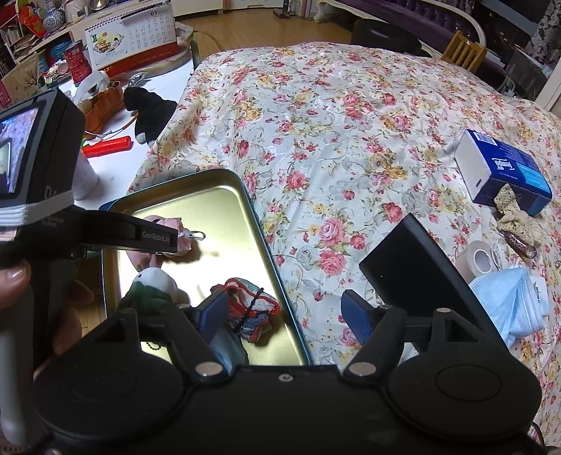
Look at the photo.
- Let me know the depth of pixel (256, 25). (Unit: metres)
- It's roughly 1.588 m from the lens.
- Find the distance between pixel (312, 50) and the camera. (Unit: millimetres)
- 454 mm or so.
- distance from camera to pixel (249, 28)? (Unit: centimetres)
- Somewhere near 153.3 cm.
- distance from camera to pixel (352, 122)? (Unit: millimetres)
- Somewhere near 329 mm.
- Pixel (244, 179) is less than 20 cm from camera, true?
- no
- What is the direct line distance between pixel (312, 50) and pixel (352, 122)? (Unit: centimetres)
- Around 26.4 cm.
